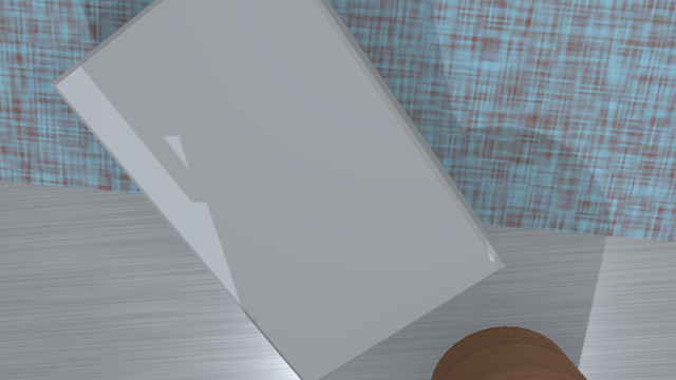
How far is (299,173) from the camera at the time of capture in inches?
5.97

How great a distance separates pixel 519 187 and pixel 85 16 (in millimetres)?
128

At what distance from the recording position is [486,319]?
0.670ft

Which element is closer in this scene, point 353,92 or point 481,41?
point 353,92

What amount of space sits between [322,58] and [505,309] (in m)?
0.104

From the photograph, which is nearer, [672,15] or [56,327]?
[672,15]

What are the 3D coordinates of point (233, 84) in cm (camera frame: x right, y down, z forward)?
(-2.3, -2.3, 14.6)

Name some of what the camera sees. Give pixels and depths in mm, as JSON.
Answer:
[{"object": "block", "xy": [284, 170], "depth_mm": 151}]

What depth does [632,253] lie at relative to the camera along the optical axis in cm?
19.7

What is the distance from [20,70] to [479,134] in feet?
0.418

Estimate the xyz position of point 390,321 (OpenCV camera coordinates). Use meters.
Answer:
(0.013, 0.033, 0.163)

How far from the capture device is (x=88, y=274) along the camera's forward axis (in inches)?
7.92

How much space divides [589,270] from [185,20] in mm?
137

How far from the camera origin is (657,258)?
0.197 metres

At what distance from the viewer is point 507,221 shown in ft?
0.629

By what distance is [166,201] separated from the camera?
154mm

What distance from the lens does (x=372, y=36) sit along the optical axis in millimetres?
176

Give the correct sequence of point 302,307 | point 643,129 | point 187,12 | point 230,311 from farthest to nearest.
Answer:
point 230,311, point 643,129, point 302,307, point 187,12
